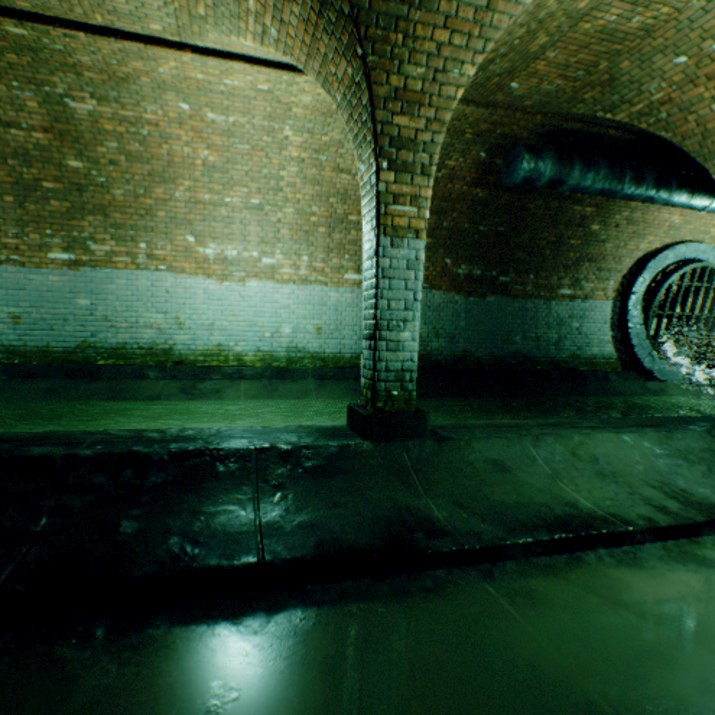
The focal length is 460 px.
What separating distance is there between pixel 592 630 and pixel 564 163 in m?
6.93

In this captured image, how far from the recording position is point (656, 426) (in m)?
5.10

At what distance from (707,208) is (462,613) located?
30.5ft

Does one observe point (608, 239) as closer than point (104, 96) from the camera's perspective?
No

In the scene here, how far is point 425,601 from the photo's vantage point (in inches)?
97.0

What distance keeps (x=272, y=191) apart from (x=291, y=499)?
21.1ft

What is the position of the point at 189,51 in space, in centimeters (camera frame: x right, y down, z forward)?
(-203, -374, 572)

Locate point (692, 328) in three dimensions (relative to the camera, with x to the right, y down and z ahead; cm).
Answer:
(837, -72, 1124)

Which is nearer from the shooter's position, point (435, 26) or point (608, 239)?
point (435, 26)

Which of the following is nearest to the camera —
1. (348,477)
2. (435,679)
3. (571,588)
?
(435,679)

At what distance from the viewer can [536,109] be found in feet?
22.4

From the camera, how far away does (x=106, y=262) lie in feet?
26.3

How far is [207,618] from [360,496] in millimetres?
1392

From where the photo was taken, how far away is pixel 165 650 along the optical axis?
2.06m

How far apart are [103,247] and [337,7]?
606 cm

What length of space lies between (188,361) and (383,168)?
19.1 feet

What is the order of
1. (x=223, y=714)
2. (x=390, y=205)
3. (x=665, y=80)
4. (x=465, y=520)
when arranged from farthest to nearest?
(x=665, y=80) > (x=390, y=205) > (x=465, y=520) > (x=223, y=714)

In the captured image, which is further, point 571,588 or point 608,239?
point 608,239

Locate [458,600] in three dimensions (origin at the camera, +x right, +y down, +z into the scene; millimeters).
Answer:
(551, 1313, 2483)

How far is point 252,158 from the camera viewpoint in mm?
7836

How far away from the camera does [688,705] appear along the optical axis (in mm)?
1783

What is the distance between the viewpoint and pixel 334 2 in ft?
11.9

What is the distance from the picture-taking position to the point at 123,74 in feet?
20.6
